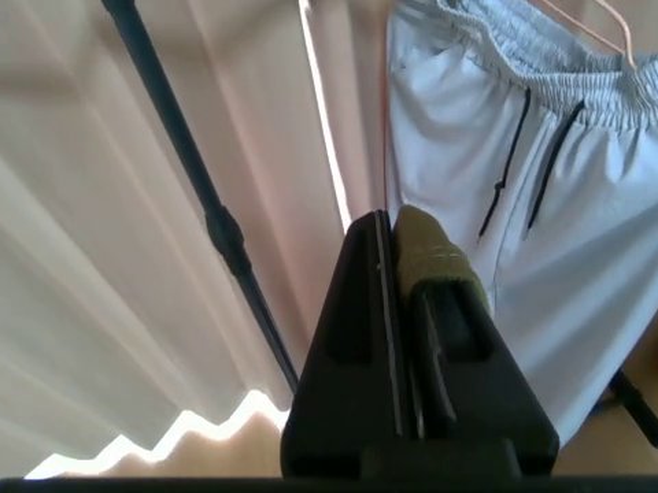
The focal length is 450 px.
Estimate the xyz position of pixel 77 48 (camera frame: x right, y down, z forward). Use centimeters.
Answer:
(-28.0, -22.2, 51.9)

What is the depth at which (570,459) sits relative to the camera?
3.366 ft

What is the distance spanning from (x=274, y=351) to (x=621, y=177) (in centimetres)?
50.4

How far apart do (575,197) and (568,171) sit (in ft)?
0.079

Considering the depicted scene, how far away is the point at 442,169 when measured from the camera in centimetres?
59.3

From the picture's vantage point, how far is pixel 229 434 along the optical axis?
1.202 metres

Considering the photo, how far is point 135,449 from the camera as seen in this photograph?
3.997ft

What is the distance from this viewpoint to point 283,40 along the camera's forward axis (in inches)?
21.21

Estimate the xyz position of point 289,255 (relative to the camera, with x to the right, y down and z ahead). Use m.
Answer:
(-0.073, 0.016, 0.858)

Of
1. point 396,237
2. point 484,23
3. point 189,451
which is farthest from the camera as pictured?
point 189,451

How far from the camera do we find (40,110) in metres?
0.545

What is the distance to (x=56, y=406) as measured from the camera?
38.20 inches

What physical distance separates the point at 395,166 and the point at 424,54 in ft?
0.648

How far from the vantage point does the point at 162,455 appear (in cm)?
120.2

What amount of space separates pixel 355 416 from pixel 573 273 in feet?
1.425

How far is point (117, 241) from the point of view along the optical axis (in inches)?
27.67

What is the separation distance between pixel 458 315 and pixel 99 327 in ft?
3.009

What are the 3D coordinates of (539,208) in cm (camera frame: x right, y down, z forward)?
(21.1, -3.8, 43.6)

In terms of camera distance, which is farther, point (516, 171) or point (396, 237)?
point (516, 171)

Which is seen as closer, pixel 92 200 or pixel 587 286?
pixel 587 286

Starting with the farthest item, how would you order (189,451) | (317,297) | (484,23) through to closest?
(189,451)
(317,297)
(484,23)

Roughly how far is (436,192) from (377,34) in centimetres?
22.0

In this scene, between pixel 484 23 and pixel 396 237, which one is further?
pixel 484 23
